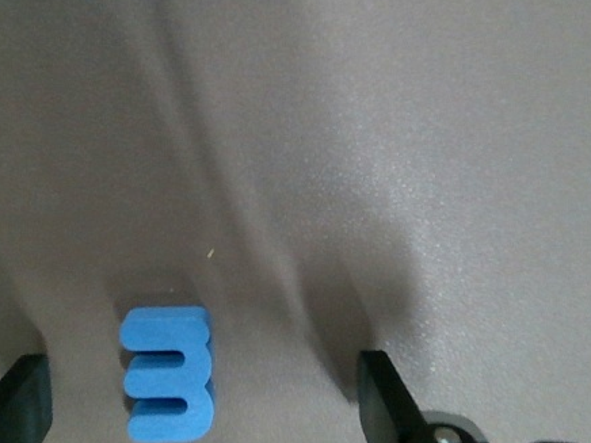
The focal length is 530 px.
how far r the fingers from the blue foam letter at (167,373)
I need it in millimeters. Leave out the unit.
25
